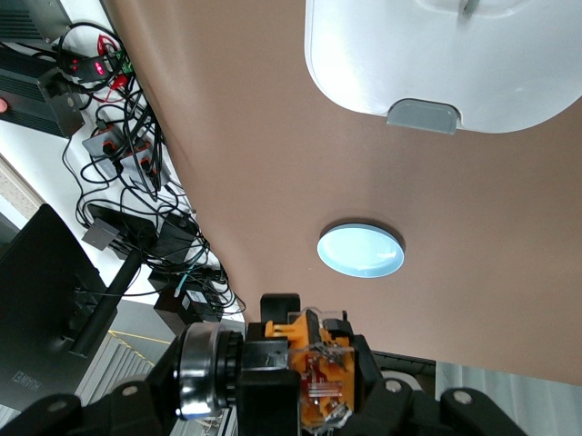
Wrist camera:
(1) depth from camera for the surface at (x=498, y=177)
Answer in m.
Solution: approximately 0.544 m
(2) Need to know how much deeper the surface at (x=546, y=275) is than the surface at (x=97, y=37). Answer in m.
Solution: approximately 0.168 m
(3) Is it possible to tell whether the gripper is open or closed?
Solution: No, the state of the gripper cannot be clearly determined from this view.
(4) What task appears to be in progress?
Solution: No clear task is evident
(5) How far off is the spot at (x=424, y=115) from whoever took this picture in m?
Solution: approximately 0.325 m
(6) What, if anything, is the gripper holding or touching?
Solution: Nothing visible
